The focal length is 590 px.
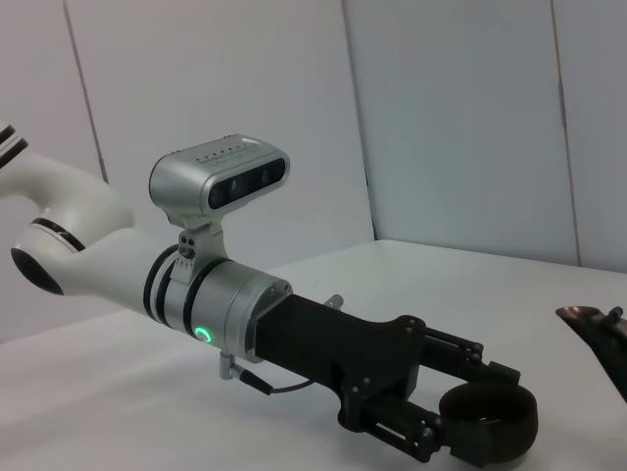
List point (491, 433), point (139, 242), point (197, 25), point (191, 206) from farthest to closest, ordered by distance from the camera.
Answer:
point (197, 25), point (139, 242), point (191, 206), point (491, 433)

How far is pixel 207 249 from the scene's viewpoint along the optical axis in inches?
14.59

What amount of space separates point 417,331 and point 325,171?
24.21 inches

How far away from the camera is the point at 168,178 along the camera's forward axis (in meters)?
0.337

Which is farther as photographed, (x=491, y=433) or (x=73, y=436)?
(x=73, y=436)

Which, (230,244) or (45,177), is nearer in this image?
(45,177)

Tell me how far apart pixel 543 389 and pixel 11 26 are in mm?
689

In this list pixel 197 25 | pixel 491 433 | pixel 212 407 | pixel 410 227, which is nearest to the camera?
pixel 491 433

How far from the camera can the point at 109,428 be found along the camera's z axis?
0.447 metres

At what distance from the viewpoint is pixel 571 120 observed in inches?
24.35

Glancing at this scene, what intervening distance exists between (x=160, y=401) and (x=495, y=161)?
474 millimetres

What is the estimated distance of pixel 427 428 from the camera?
290 millimetres

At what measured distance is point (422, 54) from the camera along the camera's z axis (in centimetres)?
78.3

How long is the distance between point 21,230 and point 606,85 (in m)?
0.675

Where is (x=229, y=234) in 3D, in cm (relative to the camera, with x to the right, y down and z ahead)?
(-13.1, -0.4, 86.1)

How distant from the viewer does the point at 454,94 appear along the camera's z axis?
75.4 cm

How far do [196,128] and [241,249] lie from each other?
0.608 ft

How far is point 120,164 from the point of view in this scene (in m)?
0.780

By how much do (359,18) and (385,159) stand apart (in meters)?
0.210

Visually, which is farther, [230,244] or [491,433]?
[230,244]

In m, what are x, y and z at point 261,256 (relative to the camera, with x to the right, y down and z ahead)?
(-0.089, 0.030, 0.889)

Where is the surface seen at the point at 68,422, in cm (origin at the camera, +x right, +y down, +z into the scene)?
(-19.7, 14.5, 46.9)

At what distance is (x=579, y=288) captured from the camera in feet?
1.922
